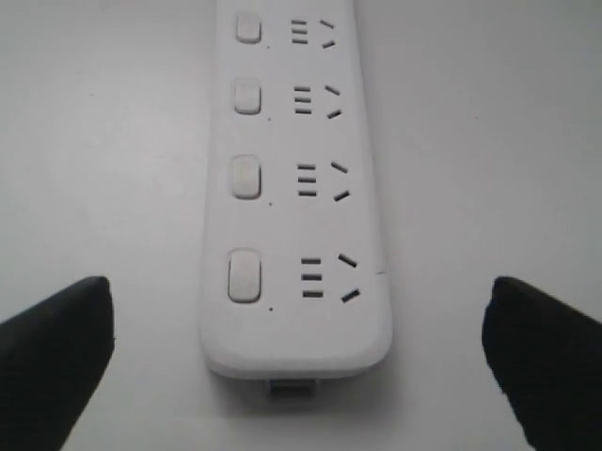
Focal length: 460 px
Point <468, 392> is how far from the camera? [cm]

18.8

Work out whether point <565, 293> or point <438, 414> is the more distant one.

point <565, 293>

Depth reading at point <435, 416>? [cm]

18.2

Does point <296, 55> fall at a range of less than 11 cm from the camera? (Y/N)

N

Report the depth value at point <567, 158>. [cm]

24.6

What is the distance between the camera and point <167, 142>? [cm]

22.2

